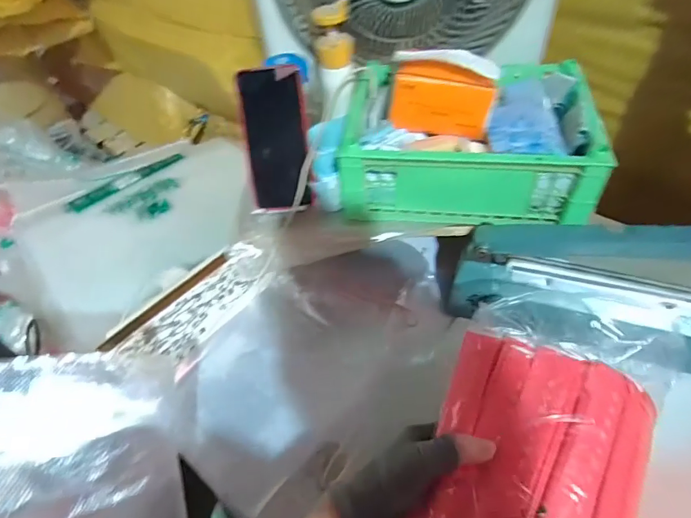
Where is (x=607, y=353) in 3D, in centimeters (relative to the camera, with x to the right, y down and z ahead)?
(21.7, 7.9, 36.8)

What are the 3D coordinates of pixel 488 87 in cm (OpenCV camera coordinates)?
(16.2, -19.4, 49.8)

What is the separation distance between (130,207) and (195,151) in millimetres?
206

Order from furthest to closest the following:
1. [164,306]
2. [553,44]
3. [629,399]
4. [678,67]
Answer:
1. [553,44]
2. [678,67]
3. [164,306]
4. [629,399]

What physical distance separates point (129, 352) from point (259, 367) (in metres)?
0.15

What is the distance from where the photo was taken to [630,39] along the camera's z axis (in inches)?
29.49

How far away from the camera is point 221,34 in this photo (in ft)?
3.76

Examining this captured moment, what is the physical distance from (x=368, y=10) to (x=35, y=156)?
3.770 ft

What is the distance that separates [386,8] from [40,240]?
76.1 cm

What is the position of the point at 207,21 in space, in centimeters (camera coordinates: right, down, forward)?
(-36.0, -61.8, 112.5)

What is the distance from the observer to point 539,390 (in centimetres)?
33.2

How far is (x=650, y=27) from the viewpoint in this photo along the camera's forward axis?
0.71m

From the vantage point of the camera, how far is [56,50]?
151.8 cm

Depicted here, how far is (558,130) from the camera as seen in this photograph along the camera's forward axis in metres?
0.51

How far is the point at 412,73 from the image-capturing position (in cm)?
50.6

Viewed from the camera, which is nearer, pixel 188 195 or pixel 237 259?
pixel 237 259

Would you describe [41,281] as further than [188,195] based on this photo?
No

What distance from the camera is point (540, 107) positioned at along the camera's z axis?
1.761 feet

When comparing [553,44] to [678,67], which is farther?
[553,44]

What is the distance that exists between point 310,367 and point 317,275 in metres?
0.14

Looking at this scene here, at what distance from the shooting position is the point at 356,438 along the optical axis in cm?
47.7

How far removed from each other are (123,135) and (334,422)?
4.935 feet

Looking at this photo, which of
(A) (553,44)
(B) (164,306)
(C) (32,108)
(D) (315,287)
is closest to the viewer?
(B) (164,306)
